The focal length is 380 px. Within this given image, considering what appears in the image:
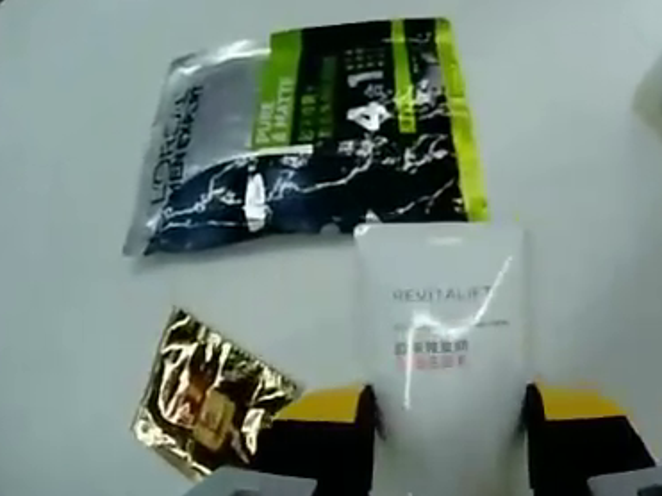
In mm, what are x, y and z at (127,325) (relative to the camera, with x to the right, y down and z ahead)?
(-97, 35, 154)

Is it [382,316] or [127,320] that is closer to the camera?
[382,316]

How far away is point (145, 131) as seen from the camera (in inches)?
7.17

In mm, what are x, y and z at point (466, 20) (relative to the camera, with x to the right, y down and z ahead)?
(66, -124, 168)

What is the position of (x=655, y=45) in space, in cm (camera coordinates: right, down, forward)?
(19.6, -13.1, 14.6)

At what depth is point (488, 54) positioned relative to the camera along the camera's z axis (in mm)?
160

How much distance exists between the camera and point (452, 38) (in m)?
0.165

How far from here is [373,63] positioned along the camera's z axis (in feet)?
0.542

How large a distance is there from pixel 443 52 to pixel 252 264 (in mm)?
133

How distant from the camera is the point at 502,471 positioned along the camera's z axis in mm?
110

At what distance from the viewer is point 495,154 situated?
145 mm

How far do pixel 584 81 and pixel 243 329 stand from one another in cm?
19.9

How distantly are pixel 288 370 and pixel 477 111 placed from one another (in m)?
0.135

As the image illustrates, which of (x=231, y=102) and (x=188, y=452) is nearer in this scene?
(x=188, y=452)

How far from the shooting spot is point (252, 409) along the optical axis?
135mm

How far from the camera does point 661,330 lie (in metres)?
0.110

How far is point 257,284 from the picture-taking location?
0.148m

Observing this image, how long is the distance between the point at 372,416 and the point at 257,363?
0.178 feet

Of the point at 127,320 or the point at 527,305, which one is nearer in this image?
the point at 527,305

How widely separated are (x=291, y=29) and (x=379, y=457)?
208mm
